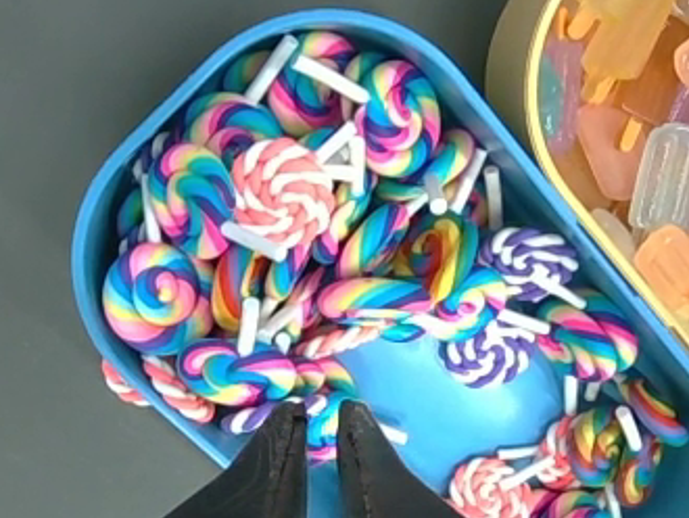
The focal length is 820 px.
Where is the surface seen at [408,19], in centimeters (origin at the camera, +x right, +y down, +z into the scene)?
(1.6, -6.2, 21.7)

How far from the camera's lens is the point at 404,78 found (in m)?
0.193

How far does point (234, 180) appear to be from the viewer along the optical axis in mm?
178

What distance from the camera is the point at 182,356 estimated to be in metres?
0.183

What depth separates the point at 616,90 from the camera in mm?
211

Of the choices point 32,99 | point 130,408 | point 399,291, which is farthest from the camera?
point 130,408

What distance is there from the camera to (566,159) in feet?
0.712

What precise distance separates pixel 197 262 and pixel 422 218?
58 millimetres

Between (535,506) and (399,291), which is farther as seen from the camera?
(535,506)

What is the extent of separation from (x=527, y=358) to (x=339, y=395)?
0.057 m

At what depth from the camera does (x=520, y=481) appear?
0.239 meters

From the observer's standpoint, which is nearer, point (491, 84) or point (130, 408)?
point (491, 84)

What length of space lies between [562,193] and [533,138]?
0.014m

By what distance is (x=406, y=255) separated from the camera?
0.211 metres

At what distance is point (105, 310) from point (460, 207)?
3.53 inches

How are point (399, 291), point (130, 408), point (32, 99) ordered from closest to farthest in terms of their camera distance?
point (399, 291) < point (32, 99) < point (130, 408)

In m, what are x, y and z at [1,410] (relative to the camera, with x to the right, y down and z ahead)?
(-0.099, 0.043, 0.228)

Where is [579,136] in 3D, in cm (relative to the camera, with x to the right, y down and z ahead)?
(6.1, -3.2, 21.8)

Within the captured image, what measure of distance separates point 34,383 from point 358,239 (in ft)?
0.346

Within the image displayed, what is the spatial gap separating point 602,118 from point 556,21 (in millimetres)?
29

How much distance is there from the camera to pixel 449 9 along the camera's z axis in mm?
218

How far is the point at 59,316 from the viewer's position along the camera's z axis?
0.223 metres

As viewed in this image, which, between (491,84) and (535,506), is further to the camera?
(535,506)
